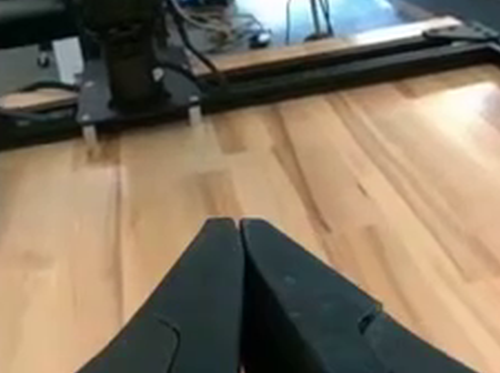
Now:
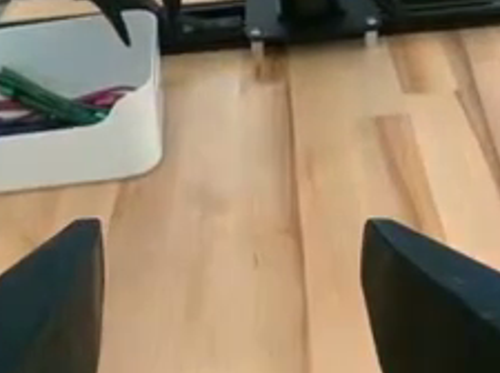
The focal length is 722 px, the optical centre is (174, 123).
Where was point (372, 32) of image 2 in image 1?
[195, 108]
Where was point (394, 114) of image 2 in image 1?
[215, 170]
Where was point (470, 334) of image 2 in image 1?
on the gripper
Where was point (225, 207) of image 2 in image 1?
[49, 263]
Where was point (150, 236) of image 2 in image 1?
out of view
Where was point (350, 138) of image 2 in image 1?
[173, 194]
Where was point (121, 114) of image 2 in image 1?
out of view
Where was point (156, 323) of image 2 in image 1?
out of view
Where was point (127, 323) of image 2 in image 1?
out of view
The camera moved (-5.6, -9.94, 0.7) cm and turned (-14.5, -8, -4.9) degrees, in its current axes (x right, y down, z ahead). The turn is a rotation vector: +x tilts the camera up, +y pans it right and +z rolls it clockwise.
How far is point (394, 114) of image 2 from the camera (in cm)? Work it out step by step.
Same point in image 1: (215, 170)
Lens distortion: small
With the camera's turn undone = (215, 170) rotated by (14.5, 8, 4.9) degrees = (323, -7)
Parallax in y = -7 - 114 = -121 px
Pixels from centre = -7 - 123 = -130 px
Depth = (focal length · move down - pixels from centre · move ahead) / parallax = (722 · (-9.94) - (-130) · 0.7) / (-121) = (-7176.68 - (-91)) / (-121) = -7085.68 / (-121) = 58.6 cm
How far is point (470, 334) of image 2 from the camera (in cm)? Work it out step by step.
Same point in image 1: it moves with the camera, so can't triangulate
Depth ≈ 7.6 cm
